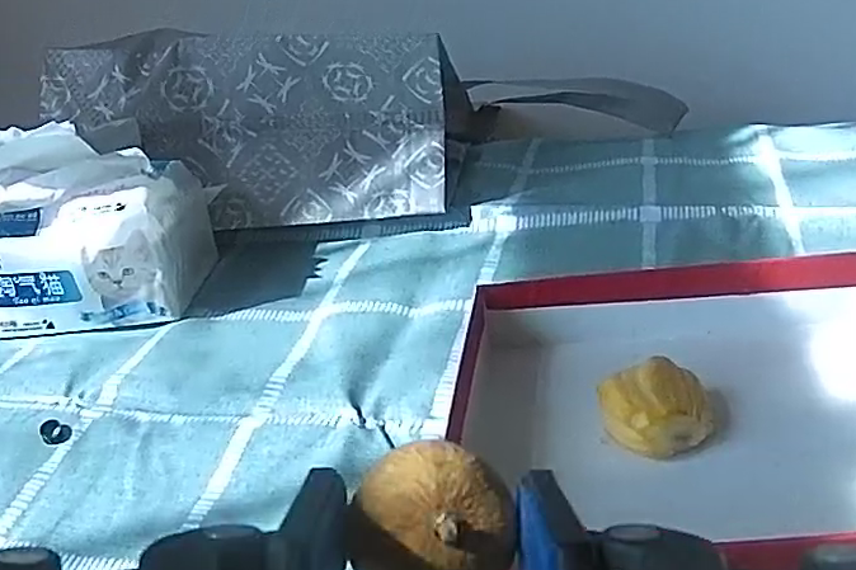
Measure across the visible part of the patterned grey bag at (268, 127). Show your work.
Physical size ≈ 12.5 cm
Opposite edges: (267, 226), (270, 34)
Size in pixels = √((270 - 267)² + (226 - 34)²) = 192 px
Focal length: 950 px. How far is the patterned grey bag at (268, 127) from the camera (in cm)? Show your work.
Distance = focal length × physical size / size in pixels = 950 × 12.5 / 192 = 61.8 cm
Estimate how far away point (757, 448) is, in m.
0.358
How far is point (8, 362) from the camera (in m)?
0.513
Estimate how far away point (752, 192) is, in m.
0.590
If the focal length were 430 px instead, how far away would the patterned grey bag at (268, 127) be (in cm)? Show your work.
Distance = focal length × physical size / size in pixels = 430 × 12.5 / 192 = 28.0 cm
